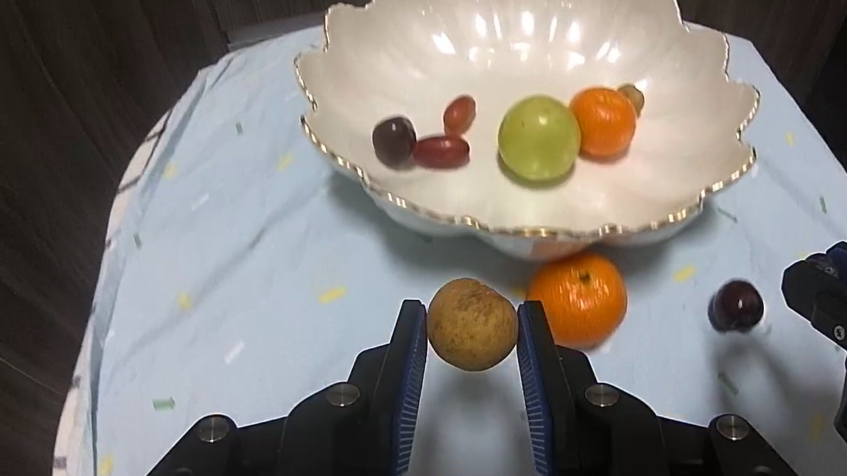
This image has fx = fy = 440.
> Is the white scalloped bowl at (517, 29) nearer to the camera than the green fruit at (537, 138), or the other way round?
The green fruit is in front.
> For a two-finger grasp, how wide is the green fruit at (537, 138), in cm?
Probably around 4.7 centimetres.
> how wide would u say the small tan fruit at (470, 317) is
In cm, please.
My estimate is 2.6 centimetres.
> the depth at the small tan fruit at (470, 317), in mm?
Its depth is about 114 millimetres.
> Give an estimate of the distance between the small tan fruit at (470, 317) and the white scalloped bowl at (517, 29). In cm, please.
Straight line: 29.2 centimetres.
